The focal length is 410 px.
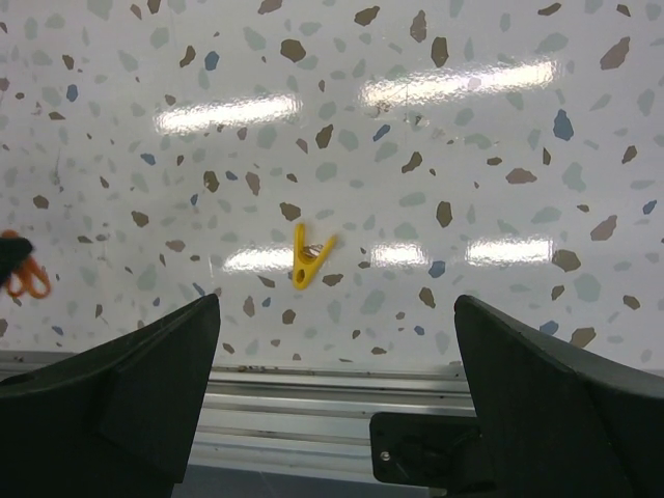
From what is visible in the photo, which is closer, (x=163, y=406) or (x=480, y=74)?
(x=163, y=406)

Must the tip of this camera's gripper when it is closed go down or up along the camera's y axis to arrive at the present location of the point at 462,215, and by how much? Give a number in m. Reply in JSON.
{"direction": "up", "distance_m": 0.049}

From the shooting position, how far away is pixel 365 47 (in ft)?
1.005

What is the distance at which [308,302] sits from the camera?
36.9 centimetres

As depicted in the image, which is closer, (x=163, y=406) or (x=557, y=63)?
(x=163, y=406)

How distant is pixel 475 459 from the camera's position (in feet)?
1.052

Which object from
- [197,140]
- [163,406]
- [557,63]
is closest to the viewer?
[163,406]

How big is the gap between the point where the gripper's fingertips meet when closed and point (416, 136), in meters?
0.206

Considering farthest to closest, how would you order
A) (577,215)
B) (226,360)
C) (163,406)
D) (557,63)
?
(226,360)
(577,215)
(557,63)
(163,406)

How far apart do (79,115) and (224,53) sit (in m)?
0.159

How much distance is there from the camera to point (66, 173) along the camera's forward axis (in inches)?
15.50

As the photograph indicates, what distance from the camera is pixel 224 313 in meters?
0.392

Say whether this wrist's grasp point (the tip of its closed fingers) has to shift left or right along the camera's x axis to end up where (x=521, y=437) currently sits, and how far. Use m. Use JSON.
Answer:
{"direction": "right", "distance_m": 0.044}

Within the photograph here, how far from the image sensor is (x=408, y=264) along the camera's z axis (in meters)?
0.340

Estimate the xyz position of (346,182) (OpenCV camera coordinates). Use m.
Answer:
(0.005, -0.060, 0.335)

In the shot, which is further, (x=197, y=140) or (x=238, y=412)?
(x=238, y=412)

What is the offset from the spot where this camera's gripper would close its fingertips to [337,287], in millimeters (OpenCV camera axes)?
(-1, 11, 210)

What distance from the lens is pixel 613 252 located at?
0.302 meters

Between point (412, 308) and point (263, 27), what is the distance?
10.16 inches

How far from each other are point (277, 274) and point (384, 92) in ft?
0.582

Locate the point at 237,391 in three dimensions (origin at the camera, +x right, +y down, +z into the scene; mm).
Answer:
(-104, 137, 411)

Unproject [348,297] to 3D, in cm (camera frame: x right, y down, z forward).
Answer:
(0.7, 3.7, 35.9)

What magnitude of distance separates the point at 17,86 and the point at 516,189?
0.459 m

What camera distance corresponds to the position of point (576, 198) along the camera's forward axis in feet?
0.981

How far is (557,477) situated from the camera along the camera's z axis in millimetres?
80

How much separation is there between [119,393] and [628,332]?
356 mm

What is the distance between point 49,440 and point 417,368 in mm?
327
